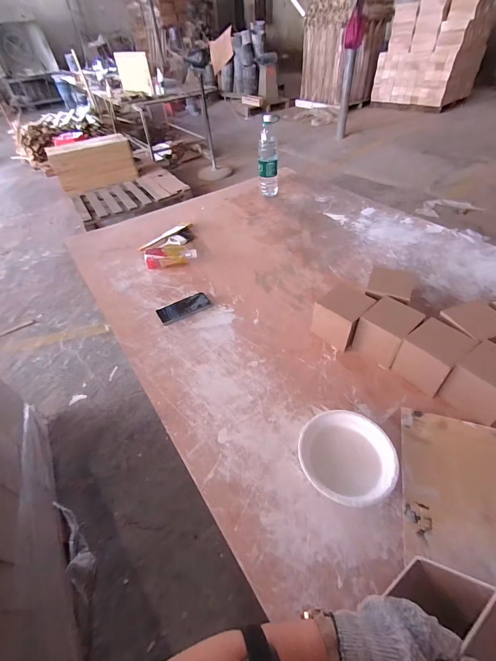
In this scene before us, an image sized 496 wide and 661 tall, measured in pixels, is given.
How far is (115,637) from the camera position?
3.180 ft

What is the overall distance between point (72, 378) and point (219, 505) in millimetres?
1447

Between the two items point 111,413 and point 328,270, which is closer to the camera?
point 328,270

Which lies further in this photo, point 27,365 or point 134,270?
point 27,365

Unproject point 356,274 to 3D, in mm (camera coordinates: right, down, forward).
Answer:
(367, -189, 1021)

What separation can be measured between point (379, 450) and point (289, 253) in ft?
2.53

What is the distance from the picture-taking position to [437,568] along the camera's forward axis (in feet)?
1.34

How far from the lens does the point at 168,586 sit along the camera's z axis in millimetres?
1040

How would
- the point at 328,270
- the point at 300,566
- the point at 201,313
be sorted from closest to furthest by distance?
the point at 300,566 → the point at 201,313 → the point at 328,270

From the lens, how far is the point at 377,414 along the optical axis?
0.67 m

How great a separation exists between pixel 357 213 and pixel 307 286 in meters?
0.54

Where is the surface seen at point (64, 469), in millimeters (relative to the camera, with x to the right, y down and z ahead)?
(-787, 595, 1295)

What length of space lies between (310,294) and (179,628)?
1134mm

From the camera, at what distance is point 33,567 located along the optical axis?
853mm

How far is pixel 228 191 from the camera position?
5.369ft

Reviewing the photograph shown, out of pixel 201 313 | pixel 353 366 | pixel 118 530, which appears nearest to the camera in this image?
pixel 353 366

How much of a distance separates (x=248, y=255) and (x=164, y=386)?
60.8 cm

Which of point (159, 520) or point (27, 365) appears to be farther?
point (27, 365)

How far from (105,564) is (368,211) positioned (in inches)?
67.56

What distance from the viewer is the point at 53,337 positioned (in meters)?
1.91

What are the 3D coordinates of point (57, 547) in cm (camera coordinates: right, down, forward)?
(-64.8, 74.0, 103.1)

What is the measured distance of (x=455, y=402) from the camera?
649mm

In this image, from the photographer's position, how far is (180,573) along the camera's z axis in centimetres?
105.5
